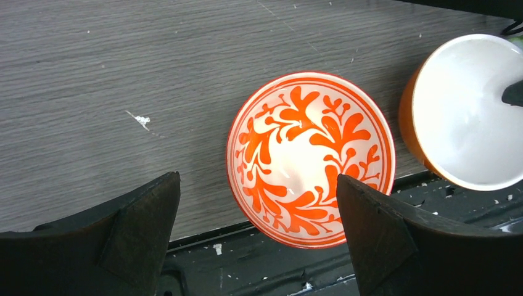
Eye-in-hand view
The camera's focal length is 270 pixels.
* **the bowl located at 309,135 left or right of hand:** right
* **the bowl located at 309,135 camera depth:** 21.7cm
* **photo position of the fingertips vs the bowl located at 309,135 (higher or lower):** lower
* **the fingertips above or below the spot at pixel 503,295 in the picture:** above
